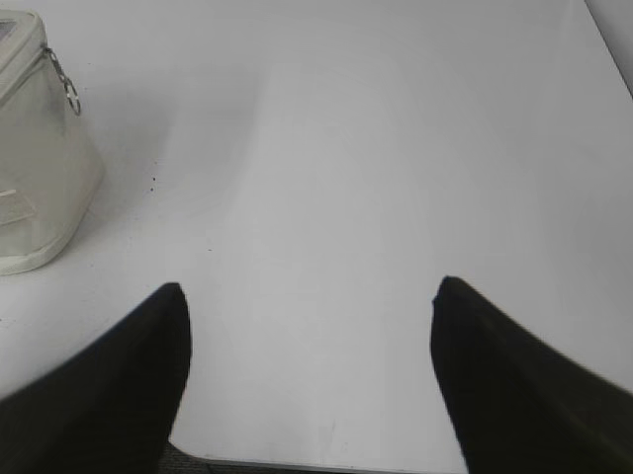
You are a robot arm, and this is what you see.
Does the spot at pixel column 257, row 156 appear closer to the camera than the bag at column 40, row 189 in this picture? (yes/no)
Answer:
No.
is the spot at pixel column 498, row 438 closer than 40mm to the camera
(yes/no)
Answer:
No.
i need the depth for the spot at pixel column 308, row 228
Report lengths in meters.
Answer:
0.398m.
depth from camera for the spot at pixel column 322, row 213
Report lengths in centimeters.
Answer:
40.5cm.
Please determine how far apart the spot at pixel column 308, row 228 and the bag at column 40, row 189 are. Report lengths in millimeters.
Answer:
196mm.
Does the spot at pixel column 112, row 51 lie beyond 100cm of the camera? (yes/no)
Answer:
No.
